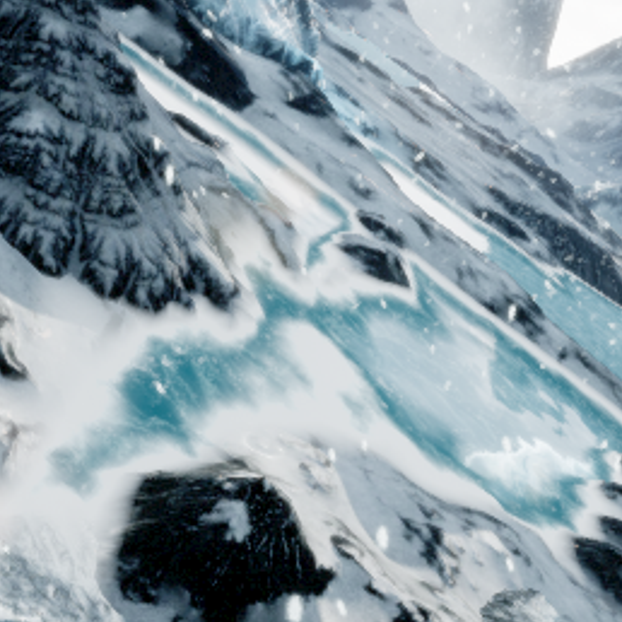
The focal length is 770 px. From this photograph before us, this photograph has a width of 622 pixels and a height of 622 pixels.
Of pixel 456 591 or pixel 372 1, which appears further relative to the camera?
pixel 372 1

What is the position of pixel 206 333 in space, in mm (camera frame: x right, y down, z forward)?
(-901, 197, 6369)

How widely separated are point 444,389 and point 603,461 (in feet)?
8.90

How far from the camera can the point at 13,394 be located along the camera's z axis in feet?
13.0

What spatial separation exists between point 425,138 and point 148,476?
77.5ft

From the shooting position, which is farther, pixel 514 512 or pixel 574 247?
pixel 574 247

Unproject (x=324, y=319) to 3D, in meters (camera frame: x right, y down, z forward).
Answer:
(0.08, 0.10, 8.57)

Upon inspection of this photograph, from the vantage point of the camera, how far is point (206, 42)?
43.1 ft

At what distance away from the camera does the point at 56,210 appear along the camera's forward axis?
5.34 m

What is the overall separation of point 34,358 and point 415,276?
8.76 m

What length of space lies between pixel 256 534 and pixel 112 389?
1661 mm

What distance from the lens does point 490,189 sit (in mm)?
26231

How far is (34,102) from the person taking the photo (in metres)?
5.62

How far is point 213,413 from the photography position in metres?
5.53

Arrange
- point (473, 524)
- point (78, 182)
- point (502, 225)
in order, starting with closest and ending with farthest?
1. point (78, 182)
2. point (473, 524)
3. point (502, 225)

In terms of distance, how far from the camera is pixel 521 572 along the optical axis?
6.19 m

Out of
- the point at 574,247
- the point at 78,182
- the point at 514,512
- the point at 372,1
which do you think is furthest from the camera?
the point at 372,1

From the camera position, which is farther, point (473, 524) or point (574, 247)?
point (574, 247)

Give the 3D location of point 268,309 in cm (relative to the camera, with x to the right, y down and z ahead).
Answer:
(-47, 0, 781)

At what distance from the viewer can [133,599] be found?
3.38 m

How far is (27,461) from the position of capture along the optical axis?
12.3 feet

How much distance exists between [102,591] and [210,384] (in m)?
2.70

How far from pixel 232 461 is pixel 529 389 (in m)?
7.97
